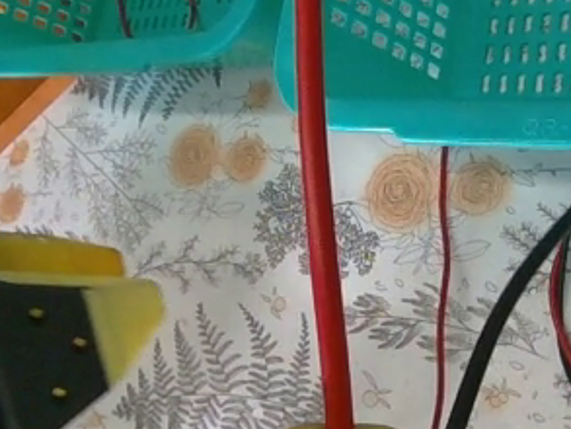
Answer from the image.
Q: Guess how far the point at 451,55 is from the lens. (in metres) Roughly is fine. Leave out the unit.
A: 0.37
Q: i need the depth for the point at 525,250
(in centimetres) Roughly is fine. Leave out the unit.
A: 34
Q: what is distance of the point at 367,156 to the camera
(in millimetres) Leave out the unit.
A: 403
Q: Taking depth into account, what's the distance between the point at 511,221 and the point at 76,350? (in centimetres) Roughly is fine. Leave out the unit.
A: 20
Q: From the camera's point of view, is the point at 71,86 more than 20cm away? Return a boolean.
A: true
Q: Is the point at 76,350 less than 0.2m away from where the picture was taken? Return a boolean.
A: false
